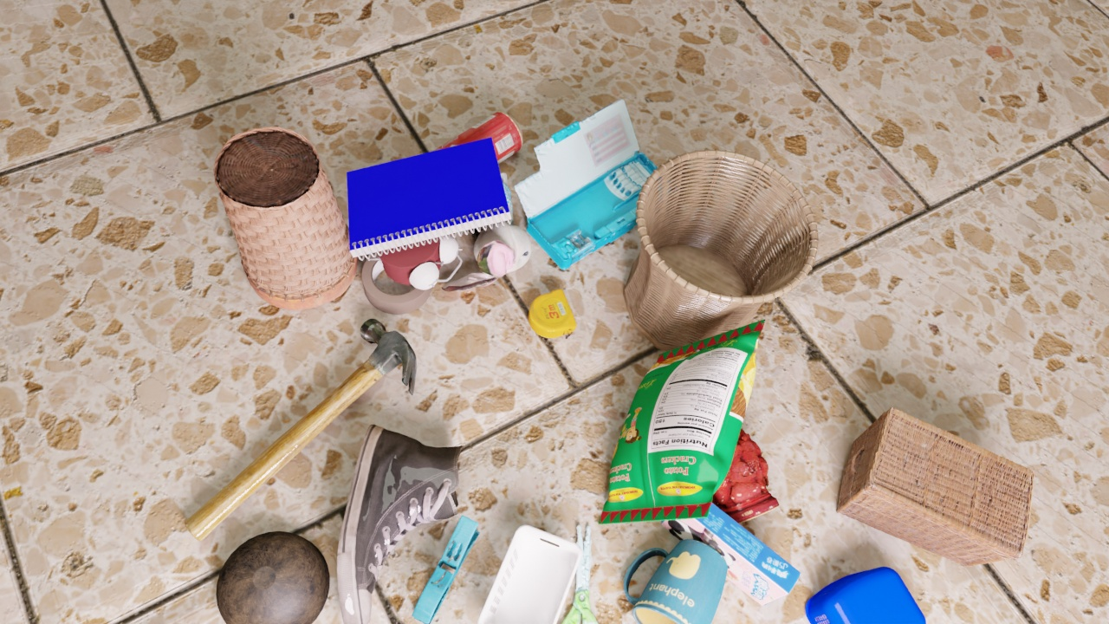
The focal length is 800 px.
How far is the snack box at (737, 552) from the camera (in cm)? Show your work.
Opposite edges: (691, 518), (786, 595)
Actual span ≈ 14.3 cm
Apparent span = √((786 − 691)² + (595 − 518)²) = 122 px
Distance from the camera = focal length × actual span ÷ apparent span = 800 × 14.3 ÷ 122 = 93.8 cm
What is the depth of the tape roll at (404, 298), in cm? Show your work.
Opposite edges: (362, 267), (425, 302)
Actual span ≈ 9.9 cm
Apparent span = √((425 − 362)² + (302 − 267)²) = 72 px
Distance from the camera = focal length × actual span ÷ apparent span = 800 × 9.9 ÷ 72 = 110.0 cm
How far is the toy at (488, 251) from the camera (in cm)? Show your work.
Opposite edges: (443, 287), (531, 240)
Actual span ≈ 14.1 cm
Apparent span = √((531 − 443)² + (287 − 240)²) = 100 px
Distance from the camera = focal length × actual span ÷ apparent span = 800 × 14.1 ÷ 100 = 112.8 cm
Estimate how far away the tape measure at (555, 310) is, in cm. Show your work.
Opposite edges: (542, 294), (557, 337)
Actual span ≈ 6.2 cm
Apparent span = √((557 − 542)² + (337 − 294)²) = 46 px
Distance from the camera = focal length × actual span ÷ apparent span = 800 × 6.2 ÷ 46 = 107.8 cm
